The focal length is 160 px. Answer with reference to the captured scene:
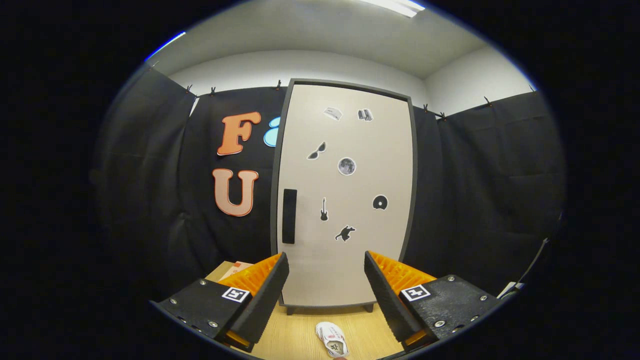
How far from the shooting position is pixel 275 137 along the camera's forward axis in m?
0.84

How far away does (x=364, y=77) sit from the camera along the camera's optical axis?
1.06 m

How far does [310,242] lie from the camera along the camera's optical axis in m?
0.37

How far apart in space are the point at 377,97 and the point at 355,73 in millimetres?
1051

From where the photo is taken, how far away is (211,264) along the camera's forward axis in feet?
2.61

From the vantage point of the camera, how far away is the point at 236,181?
821 millimetres

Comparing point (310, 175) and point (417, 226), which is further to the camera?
point (417, 226)

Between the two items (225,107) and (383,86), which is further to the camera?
(383,86)

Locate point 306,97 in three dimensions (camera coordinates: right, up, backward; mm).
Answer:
(-46, 260, -360)

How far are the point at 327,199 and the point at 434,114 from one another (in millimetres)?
1257

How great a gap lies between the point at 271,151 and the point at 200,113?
26.23 inches

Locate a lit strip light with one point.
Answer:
(395,6)

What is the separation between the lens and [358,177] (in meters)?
0.38

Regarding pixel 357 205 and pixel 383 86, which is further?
pixel 383 86

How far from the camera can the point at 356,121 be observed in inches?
14.68

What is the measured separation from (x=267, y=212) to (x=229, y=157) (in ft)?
1.40

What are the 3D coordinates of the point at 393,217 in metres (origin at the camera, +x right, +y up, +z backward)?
(0.177, -0.090, -0.388)

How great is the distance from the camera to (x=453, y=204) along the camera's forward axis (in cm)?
80.4
